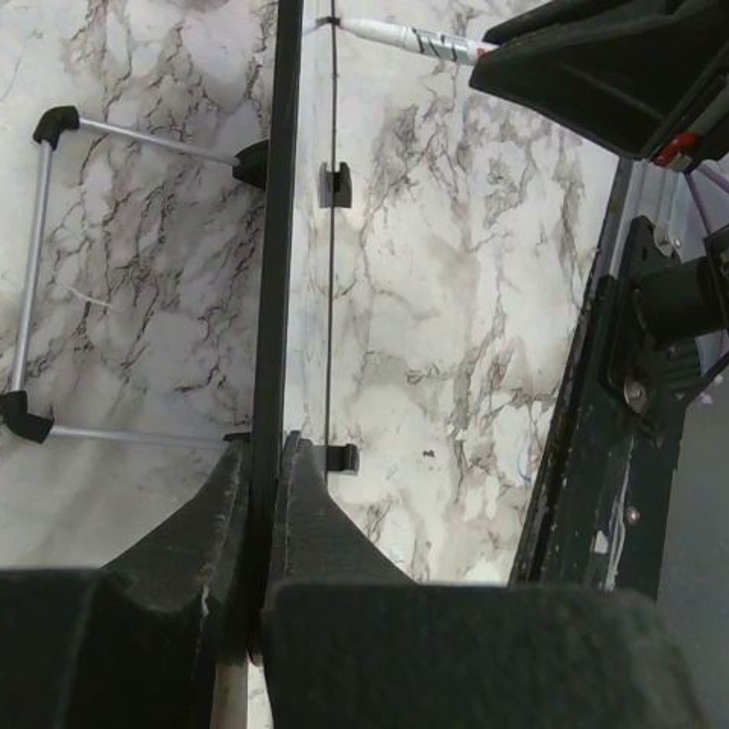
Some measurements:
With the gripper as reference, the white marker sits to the right.
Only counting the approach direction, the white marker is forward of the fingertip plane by 20.5 cm.
